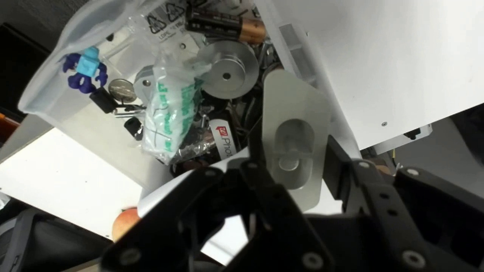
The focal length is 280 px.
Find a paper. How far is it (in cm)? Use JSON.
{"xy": [226, 140], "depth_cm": 22.6}
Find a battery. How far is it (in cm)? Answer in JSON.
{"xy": [227, 25], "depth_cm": 16.6}
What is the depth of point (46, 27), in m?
1.083
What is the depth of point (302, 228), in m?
0.078
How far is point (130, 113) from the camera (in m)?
0.221
